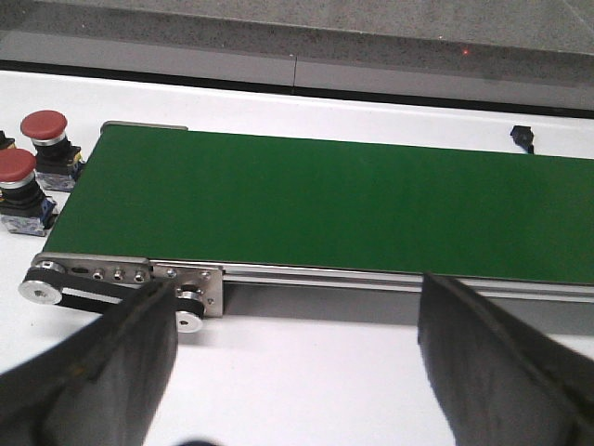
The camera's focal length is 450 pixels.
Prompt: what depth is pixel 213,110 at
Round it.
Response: 57 centimeters

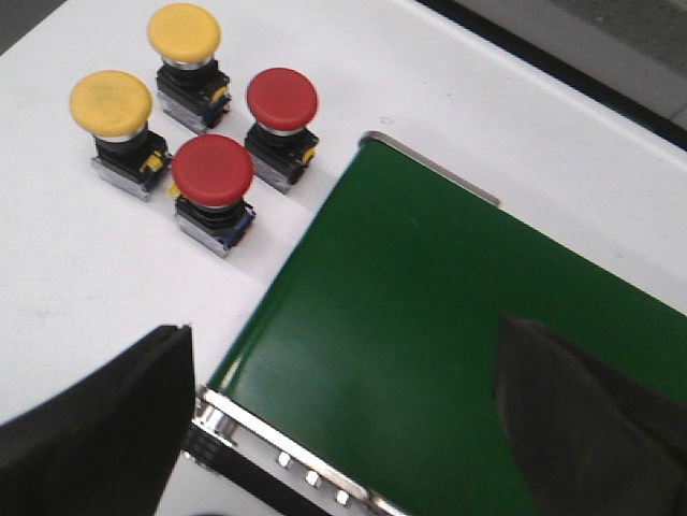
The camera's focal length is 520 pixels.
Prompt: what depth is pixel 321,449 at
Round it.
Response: 22 centimeters

